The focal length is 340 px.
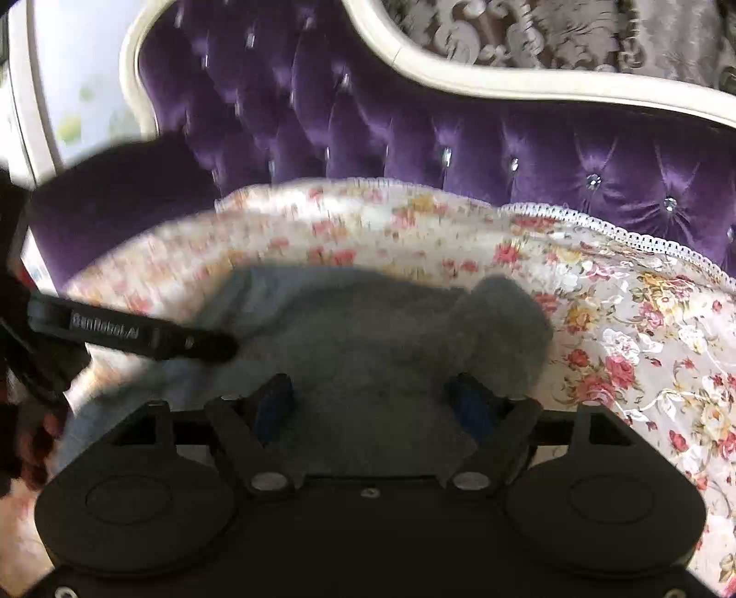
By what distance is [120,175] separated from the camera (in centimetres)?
41.2

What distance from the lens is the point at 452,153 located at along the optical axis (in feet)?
1.27

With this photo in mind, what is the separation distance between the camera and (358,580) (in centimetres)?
3.5

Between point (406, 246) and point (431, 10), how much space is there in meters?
0.33

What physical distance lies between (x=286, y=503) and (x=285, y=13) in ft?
1.89

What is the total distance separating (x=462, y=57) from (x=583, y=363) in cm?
39.2

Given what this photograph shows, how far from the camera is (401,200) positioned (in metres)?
0.34

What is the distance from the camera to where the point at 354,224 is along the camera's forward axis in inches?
13.48

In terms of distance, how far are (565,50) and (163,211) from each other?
0.61 metres

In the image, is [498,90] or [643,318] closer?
[643,318]

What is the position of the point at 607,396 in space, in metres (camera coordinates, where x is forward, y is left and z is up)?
(0.151, -0.129, -0.053)

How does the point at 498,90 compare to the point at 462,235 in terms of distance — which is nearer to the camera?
the point at 462,235

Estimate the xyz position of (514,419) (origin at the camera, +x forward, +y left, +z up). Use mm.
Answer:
(79, -37, -31)

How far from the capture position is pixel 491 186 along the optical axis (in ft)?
1.22

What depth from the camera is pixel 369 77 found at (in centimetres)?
39.6

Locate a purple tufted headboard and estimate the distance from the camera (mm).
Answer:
[414,129], 398 mm

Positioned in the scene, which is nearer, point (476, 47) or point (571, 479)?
point (571, 479)

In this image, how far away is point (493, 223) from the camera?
301mm
